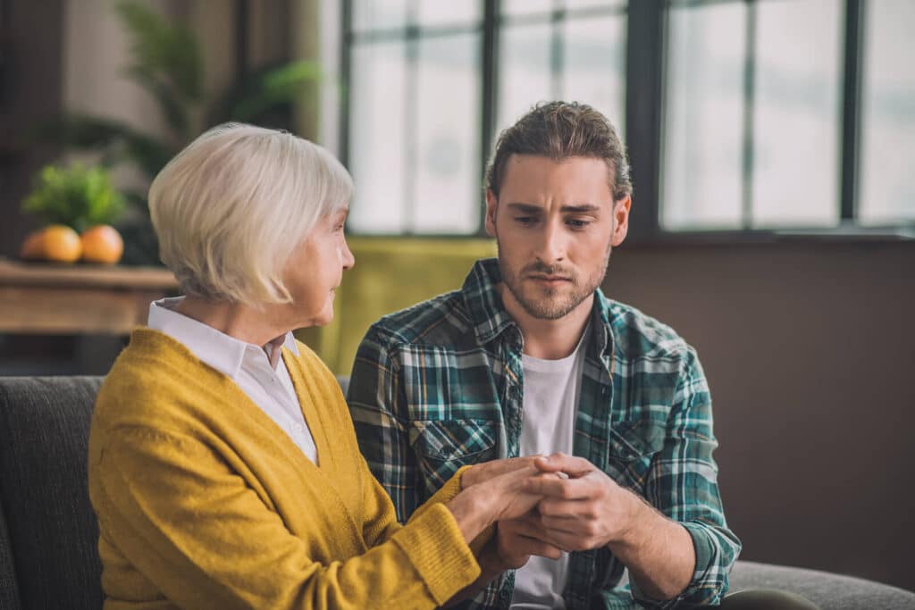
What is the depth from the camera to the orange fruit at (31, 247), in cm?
311.3
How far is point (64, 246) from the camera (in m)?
3.148
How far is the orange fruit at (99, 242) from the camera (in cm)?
325.4
